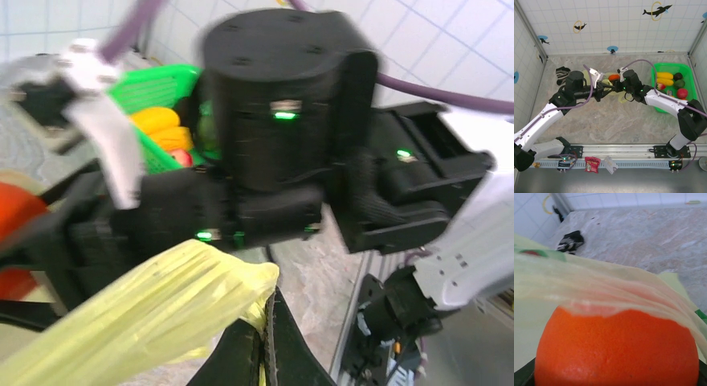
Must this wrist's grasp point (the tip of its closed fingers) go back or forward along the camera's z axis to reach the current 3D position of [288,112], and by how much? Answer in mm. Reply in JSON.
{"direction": "forward", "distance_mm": 19}

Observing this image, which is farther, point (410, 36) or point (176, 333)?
point (410, 36)

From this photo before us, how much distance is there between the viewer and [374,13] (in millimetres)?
576

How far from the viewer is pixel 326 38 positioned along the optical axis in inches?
4.73

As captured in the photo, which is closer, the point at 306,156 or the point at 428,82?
the point at 306,156

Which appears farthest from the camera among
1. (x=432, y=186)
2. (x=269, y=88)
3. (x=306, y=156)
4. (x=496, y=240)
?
(x=496, y=240)

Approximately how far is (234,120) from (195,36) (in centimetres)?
73.3

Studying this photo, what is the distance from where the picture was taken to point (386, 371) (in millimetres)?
465

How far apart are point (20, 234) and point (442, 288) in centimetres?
42.8

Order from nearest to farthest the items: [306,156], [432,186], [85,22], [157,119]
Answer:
[306,156], [432,186], [157,119], [85,22]

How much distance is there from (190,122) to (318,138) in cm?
51.5

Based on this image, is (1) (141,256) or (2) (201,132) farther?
(2) (201,132)

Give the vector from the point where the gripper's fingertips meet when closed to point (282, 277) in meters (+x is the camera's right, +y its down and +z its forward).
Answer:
(0.041, 0.100, 0.409)

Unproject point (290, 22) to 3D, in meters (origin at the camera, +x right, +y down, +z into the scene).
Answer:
(0.014, -0.071, 0.130)

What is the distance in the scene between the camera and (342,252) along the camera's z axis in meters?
0.609

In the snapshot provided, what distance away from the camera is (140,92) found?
545 millimetres

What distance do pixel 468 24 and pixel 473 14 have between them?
15 mm

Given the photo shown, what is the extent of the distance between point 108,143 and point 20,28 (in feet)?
1.980

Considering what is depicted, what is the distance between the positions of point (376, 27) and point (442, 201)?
53.8 cm

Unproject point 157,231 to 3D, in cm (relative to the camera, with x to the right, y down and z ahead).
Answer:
(-5.0, 1.9, 16.0)

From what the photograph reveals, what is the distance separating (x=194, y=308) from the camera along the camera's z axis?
82 millimetres

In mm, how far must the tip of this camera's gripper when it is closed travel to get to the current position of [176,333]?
26

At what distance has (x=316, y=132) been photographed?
0.423 feet

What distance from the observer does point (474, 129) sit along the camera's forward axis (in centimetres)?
18.5

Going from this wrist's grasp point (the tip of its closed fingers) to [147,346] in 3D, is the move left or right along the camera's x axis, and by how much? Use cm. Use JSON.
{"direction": "left", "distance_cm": 3.0}

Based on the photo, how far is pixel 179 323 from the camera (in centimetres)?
8.2

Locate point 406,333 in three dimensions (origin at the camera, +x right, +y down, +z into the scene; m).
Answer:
(0.216, 0.198, 0.447)
